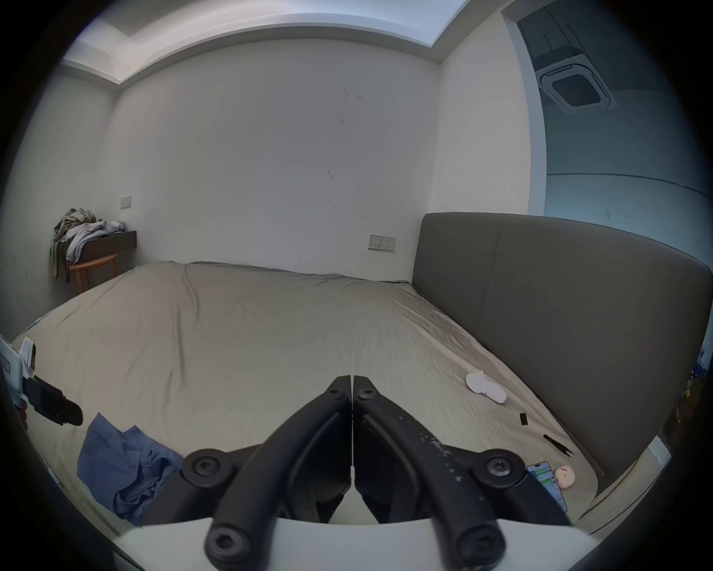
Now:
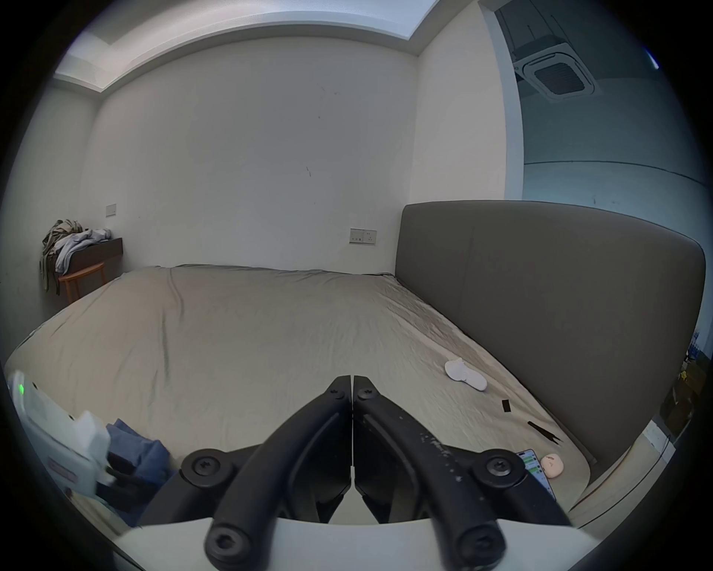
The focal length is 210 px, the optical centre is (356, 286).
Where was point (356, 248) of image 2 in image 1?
[374, 254]
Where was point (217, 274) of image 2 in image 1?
[233, 273]
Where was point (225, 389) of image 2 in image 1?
[245, 394]
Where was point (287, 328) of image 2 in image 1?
[307, 333]
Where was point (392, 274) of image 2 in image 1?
[409, 283]
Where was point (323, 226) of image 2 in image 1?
[342, 231]
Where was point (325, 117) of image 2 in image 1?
[348, 121]
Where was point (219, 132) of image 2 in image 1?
[240, 131]
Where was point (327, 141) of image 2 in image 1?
[350, 145]
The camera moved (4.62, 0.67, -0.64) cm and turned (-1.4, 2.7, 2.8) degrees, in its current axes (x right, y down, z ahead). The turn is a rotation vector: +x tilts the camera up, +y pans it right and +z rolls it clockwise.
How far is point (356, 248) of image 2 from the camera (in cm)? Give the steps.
In image 1: (374, 254)
Lens distortion: small
Without the rotation = (374, 254) rotated by (1.4, -2.7, -2.8) degrees = (362, 248)
Shift in x = 362 - 356 = 6 px, too small to triangulate
Depth by eye ≈ 139.5 cm
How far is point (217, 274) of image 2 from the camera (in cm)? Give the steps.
In image 1: (233, 273)
Lens distortion: too large to triangulate
Depth by eye ≈ 109.1 cm
